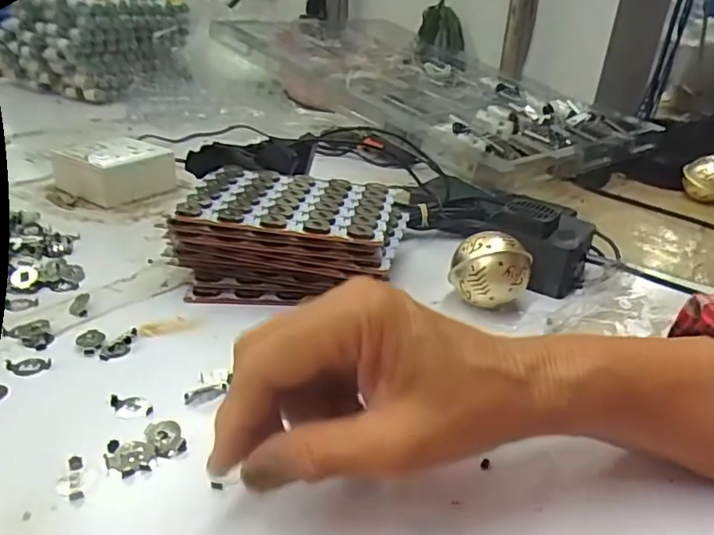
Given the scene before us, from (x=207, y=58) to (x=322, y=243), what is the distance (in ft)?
2.718

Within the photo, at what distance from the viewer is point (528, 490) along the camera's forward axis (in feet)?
0.880

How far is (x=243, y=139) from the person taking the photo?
2.615 feet

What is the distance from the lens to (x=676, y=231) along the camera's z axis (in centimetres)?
59.1

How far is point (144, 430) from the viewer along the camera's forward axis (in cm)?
28.3

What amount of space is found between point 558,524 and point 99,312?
0.994ft

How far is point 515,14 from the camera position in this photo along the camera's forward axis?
0.878 m

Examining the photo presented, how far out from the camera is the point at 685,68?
1.225m

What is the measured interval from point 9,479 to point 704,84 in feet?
4.739

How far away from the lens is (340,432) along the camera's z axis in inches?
8.36

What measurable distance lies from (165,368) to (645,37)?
3.857 ft

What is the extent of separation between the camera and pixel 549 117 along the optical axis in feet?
2.375

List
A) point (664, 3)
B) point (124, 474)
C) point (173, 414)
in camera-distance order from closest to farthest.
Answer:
point (124, 474), point (173, 414), point (664, 3)

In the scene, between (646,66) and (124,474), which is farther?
(646,66)

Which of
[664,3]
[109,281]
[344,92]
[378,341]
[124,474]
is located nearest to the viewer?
[378,341]

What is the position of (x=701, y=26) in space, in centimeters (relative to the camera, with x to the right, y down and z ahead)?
(69.7, -48.9, 114.9)

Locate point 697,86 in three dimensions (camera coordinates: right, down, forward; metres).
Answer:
(0.752, -0.400, 1.251)

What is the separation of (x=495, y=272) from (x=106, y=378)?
25.4 centimetres

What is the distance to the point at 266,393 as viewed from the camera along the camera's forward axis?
0.700ft

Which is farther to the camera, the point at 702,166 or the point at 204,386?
the point at 702,166

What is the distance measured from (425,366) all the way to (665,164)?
0.680m

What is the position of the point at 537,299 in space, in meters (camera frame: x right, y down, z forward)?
(0.139, 0.025, 0.438)

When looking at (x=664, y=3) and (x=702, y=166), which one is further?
(x=664, y=3)
